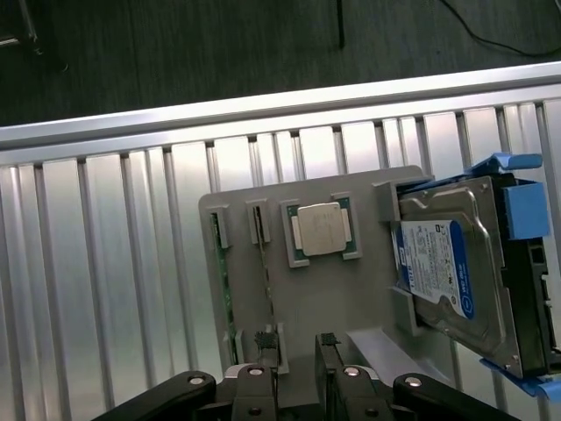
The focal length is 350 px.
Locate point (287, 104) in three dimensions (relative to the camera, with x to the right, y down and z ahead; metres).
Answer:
(0.007, -0.103, 0.323)

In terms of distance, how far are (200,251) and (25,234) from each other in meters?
0.16

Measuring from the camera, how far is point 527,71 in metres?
0.33

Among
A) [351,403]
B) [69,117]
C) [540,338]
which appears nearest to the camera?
[351,403]

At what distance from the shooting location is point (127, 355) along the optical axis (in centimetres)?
30.8

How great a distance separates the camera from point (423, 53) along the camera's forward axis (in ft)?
3.96

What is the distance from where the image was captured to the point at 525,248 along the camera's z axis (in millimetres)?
167

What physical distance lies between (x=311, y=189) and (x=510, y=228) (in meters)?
0.17

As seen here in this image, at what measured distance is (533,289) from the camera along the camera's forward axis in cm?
16.7

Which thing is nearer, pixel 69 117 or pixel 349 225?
pixel 349 225

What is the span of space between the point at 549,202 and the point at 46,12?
4.902ft

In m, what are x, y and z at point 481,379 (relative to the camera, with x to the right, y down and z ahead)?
(0.189, 0.154, 0.320)

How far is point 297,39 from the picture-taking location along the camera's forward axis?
1183 millimetres

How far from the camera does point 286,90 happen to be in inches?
46.08

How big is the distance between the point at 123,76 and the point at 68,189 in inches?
39.40

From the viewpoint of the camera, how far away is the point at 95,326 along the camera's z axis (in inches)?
12.10

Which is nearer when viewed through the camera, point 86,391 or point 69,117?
point 86,391
